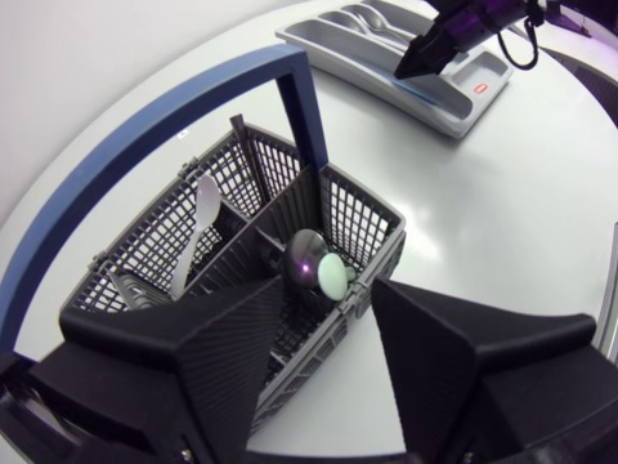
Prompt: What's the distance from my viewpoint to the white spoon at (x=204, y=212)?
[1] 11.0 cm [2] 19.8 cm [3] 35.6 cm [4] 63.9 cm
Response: [2] 19.8 cm

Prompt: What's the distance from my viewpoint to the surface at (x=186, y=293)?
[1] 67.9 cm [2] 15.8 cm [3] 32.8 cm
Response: [2] 15.8 cm

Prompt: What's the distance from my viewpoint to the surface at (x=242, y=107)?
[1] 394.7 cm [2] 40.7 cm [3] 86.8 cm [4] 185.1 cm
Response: [2] 40.7 cm

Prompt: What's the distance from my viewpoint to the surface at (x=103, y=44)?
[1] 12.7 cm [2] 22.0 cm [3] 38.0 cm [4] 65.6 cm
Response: [3] 38.0 cm

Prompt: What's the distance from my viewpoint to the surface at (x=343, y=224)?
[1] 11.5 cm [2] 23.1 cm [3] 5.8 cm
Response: [2] 23.1 cm

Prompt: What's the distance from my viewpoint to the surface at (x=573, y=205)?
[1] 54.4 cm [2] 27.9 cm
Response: [2] 27.9 cm

